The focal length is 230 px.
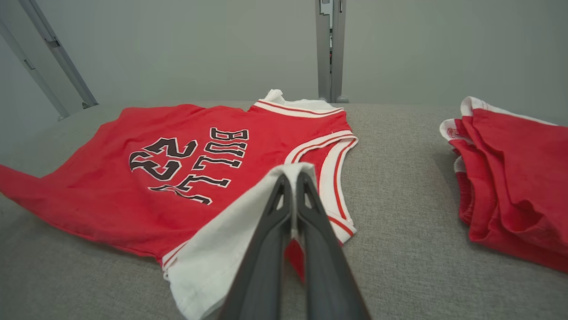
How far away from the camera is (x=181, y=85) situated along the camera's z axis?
69.4 centimetres

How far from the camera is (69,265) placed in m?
0.208

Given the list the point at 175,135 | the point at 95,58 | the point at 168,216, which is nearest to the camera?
the point at 168,216

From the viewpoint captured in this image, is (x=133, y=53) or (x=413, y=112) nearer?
(x=413, y=112)

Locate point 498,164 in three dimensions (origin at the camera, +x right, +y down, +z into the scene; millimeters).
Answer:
(173, 4, 177)

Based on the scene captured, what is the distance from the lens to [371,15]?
0.472 meters

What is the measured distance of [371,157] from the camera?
10.46 inches

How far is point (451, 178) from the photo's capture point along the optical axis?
0.229 m

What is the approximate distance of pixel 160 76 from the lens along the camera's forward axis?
694 mm

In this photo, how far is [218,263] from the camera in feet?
0.474

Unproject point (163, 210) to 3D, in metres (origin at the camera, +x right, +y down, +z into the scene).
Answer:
(-0.117, 0.049, 0.223)

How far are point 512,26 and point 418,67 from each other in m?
0.179

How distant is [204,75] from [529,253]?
709 millimetres

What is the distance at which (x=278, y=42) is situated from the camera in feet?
1.768

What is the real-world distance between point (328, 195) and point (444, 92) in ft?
1.636

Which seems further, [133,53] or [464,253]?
[133,53]

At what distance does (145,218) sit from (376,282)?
21.5 cm

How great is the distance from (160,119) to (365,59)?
45.5 centimetres

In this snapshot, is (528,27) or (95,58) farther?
(95,58)

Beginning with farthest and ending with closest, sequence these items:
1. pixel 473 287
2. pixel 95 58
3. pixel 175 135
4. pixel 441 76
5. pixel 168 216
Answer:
pixel 95 58, pixel 441 76, pixel 175 135, pixel 168 216, pixel 473 287

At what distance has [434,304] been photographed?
0.150m

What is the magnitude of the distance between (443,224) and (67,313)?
1.046 ft

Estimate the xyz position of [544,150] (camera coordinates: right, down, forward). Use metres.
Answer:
(0.233, -0.008, 0.191)
